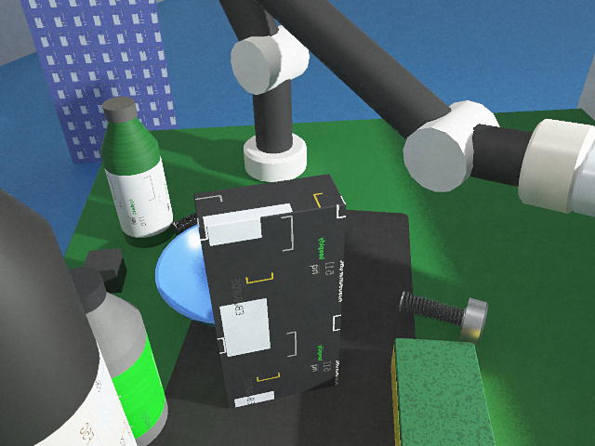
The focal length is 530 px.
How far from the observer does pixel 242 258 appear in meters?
0.332

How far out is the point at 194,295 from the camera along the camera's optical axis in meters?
0.515

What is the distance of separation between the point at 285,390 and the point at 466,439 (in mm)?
141

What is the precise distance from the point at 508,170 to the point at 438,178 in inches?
2.32

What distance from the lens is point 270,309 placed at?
1.202ft

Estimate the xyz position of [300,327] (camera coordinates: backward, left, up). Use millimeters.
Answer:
(-385, -2, -76)

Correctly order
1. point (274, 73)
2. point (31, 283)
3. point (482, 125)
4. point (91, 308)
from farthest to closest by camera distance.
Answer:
point (274, 73) > point (482, 125) > point (91, 308) > point (31, 283)

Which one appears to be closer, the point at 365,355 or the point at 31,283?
the point at 31,283

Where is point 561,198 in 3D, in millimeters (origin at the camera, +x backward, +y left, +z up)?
(-412, -204, 19)

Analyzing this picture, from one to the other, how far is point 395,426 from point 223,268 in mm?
184

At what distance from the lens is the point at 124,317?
0.349 meters

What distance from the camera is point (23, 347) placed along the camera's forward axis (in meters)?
0.212

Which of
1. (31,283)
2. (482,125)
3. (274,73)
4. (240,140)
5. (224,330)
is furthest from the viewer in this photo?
(240,140)

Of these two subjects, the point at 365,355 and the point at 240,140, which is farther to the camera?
the point at 240,140

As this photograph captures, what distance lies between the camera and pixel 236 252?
0.328 meters

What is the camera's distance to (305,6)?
1.683ft

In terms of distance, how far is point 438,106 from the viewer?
0.474m

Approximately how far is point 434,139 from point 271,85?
21.9 cm

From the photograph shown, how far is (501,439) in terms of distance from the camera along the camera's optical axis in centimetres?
40.1

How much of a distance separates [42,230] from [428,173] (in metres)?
0.340

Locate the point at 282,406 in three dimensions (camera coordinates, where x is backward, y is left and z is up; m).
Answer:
(-0.426, 0.012, -0.147)

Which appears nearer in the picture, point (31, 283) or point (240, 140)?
point (31, 283)

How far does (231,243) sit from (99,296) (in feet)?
0.292
